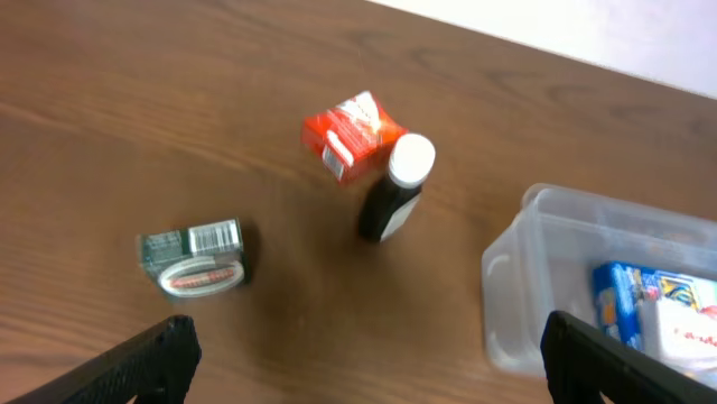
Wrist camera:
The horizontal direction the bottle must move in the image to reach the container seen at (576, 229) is right.
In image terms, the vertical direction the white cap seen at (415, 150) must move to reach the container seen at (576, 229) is down.
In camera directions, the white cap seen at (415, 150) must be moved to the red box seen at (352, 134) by 5 cm to the left, 3 cm up and 10 cm forward.
